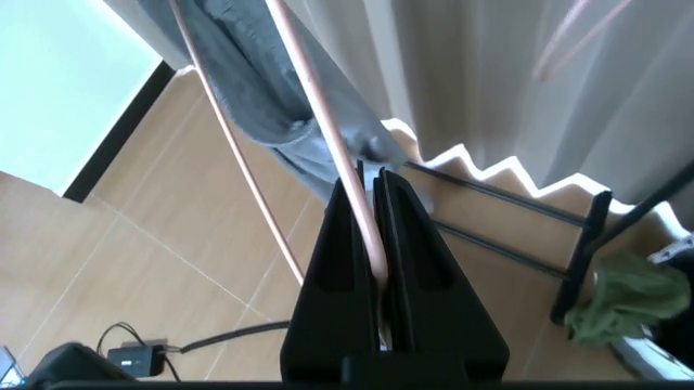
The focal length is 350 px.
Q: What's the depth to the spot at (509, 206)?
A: 106.9 cm
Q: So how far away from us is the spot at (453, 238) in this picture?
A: 108.9 cm
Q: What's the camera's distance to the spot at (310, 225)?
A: 116.0 cm
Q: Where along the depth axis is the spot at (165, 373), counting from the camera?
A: 124.3 cm
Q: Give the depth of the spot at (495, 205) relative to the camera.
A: 108.3 cm
